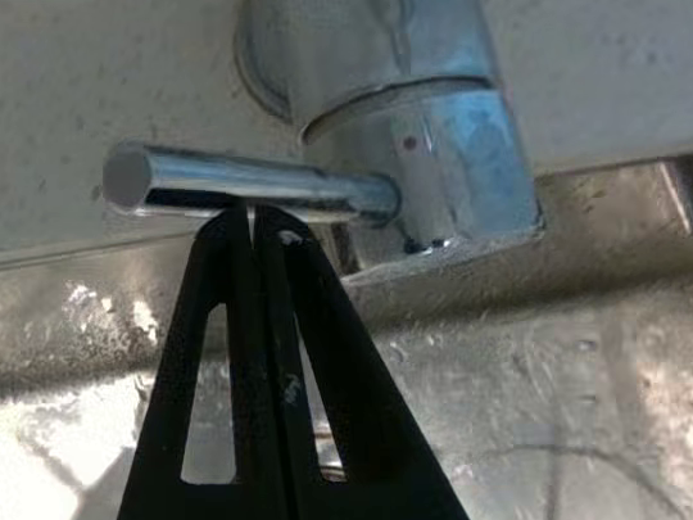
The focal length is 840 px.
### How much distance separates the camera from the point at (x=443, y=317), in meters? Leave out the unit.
0.475

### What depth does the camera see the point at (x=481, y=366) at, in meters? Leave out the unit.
0.479

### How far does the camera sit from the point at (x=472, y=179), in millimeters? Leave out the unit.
169

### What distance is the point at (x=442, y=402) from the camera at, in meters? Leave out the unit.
0.472

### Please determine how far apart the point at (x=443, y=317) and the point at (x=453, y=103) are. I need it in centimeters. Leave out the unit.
31.3

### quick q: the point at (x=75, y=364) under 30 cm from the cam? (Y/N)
N

